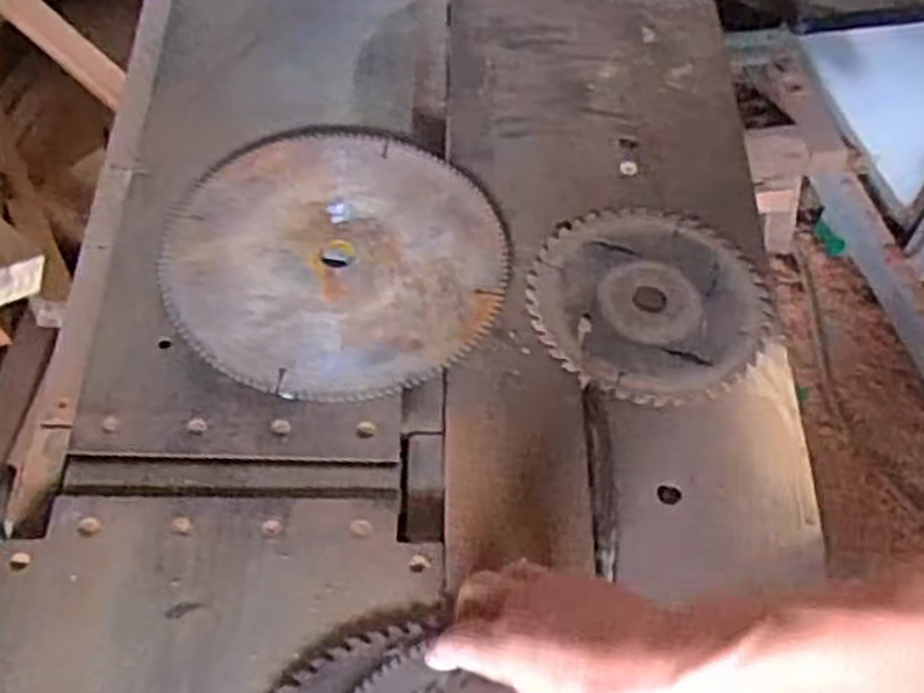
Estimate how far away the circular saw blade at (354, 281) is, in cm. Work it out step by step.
Edges: (156, 270), (511, 268)
True size ≈ 25.6 cm
Size in the image = √((511 − 156)² + (270 − 268)²) = 355 px
Focal length ≈ 990 px
Depth = focal length × true size ÷ size in the image = 990 × 25.6 ÷ 355 = 71.4 cm
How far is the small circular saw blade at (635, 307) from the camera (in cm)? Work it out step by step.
Edges: (527, 308), (774, 308)
True size ≈ 17.9 cm
Size in the image = 774 − 527 = 247 px
Depth = focal length × true size ÷ size in the image = 990 × 17.9 ÷ 247 = 71.7 cm
